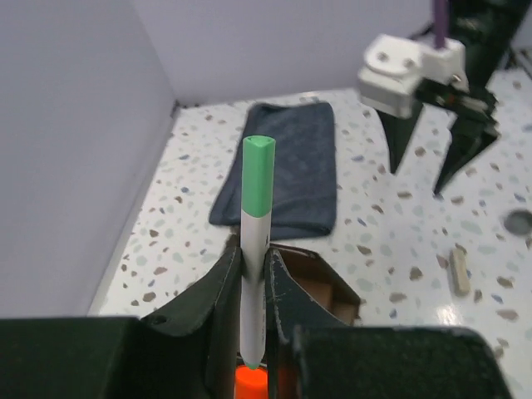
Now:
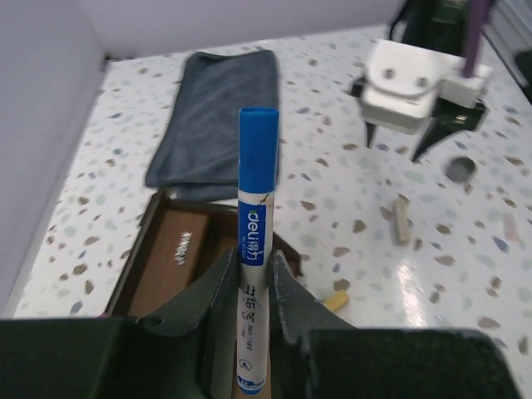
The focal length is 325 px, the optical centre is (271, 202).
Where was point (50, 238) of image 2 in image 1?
[123, 267]
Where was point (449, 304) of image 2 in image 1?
[514, 361]
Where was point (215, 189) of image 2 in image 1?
[275, 229]
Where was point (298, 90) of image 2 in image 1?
[353, 139]
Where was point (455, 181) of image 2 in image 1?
[515, 234]
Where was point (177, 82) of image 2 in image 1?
[240, 129]
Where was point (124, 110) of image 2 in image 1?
[191, 152]
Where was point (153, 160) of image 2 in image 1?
[217, 200]
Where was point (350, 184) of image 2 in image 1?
[405, 231]
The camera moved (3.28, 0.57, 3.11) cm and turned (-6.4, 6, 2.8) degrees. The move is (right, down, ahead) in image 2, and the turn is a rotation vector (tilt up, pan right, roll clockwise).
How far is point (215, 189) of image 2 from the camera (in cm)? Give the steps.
Same point in image 1: (275, 229)
Lens distortion: small
Without the rotation = (275, 229) rotated by (6.4, -6, -2.8) degrees = (241, 193)
Shift in x = 241 - 215 = 26 px
Pixels from centre = 241 - 271 = -30 px
Depth = (focal length × move right - pixels from centre × move ahead) / shift = (325 × 3.28 - (-30) × 3.11) / 26 = (1066 - (-93.3)) / 26 = 1159.3 / 26 = 44.6 cm
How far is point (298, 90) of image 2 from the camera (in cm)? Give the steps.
Same point in image 1: (353, 139)
Lens distortion: small
Without the rotation = (353, 139) rotated by (6.4, -6, -2.8) degrees = (315, 99)
Shift in x = 315 - 298 = 17 px
Pixels from centre = 315 - 271 = 44 px
Depth = (focal length × move right - pixels from centre × move ahead) / shift = (325 × 3.28 - 44 × 3.11) / 17 = (1066 - 136.84) / 17 = 929.16 / 17 = 54.7 cm
